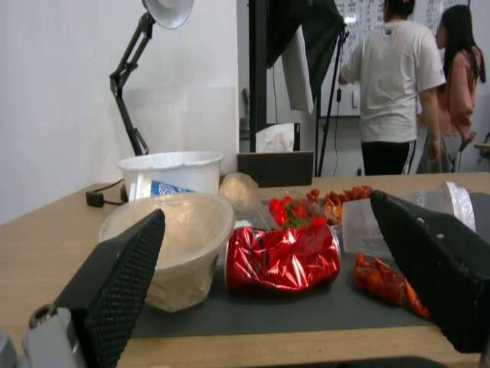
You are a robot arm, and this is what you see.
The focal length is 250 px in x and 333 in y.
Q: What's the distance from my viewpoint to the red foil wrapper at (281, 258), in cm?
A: It's roughly 29.6 centimetres from the lens.
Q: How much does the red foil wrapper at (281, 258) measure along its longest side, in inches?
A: around 5.0 inches
